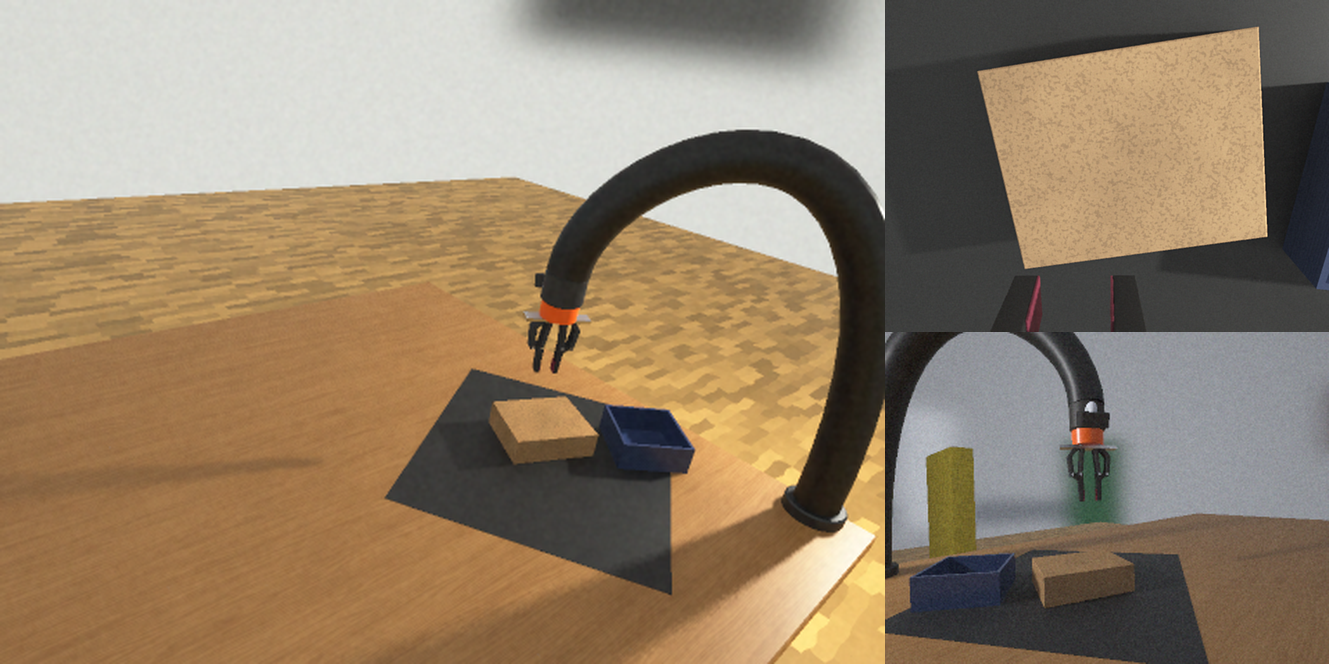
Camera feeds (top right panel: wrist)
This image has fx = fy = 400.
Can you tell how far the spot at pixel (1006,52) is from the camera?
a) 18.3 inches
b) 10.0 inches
b
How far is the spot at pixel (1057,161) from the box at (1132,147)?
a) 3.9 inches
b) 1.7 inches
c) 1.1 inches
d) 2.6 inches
b
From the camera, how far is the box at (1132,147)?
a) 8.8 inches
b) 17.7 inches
a
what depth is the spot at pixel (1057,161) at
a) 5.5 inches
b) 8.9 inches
b
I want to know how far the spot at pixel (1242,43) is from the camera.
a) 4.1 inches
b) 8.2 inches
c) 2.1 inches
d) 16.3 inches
b
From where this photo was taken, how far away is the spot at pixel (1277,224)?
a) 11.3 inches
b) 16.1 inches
a
